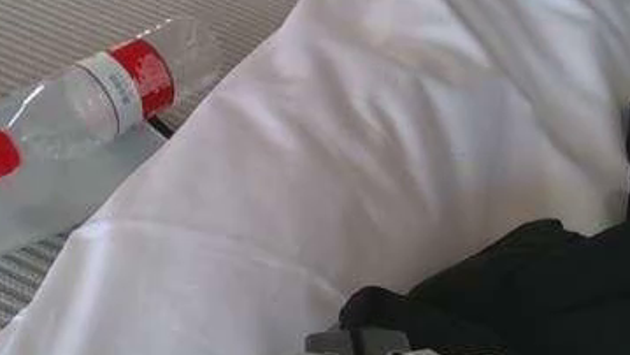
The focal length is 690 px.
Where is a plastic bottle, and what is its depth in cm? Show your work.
Position in the image: (92, 97)
Opposite edges: (76, 63), (115, 136)
Size in the image = √((115 - 76)² + (136 - 63)²) = 83 px
Real size ≈ 5.9 cm
Distance from the camera = focal length · real size / size in the image = 690 · 5.9 / 83 = 49.0 cm
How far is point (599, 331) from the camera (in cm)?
25.9
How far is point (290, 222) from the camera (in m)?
0.280
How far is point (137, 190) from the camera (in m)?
0.300
